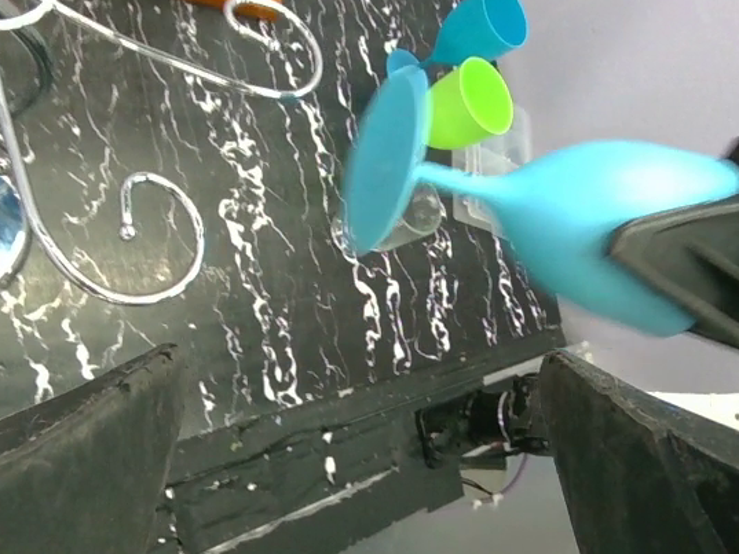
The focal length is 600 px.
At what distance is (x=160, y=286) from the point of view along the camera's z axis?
0.536 meters

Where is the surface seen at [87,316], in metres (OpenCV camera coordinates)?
(-0.234, 0.033, 0.491)

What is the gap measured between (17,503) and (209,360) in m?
0.486

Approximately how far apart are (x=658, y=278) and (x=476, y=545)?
56.6 cm

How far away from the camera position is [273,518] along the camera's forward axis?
55.8 centimetres

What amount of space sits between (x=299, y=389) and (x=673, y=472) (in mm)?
542

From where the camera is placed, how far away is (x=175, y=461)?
1.702 ft

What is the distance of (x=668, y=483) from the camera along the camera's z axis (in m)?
0.086

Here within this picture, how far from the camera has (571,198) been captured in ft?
0.822

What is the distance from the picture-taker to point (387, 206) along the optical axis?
23.7 cm

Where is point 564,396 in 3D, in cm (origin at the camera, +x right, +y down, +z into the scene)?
(4.3, 2.7, 13.1)

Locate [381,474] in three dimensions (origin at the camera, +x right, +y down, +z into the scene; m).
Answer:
(0.014, 0.217, 0.647)

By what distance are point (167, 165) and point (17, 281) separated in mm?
170

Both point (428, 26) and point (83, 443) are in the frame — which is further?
point (428, 26)

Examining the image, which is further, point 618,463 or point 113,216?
point 113,216

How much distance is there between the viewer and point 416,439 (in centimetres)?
69.1

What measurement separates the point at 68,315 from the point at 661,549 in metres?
0.489

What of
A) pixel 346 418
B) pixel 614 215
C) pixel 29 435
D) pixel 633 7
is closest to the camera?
pixel 29 435

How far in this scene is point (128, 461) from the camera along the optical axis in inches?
4.47

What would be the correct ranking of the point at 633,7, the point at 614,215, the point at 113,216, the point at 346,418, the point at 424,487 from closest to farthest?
1. the point at 614,215
2. the point at 113,216
3. the point at 346,418
4. the point at 424,487
5. the point at 633,7

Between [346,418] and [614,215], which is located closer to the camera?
[614,215]

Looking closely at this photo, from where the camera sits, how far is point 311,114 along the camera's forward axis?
689mm

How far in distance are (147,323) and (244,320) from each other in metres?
0.094
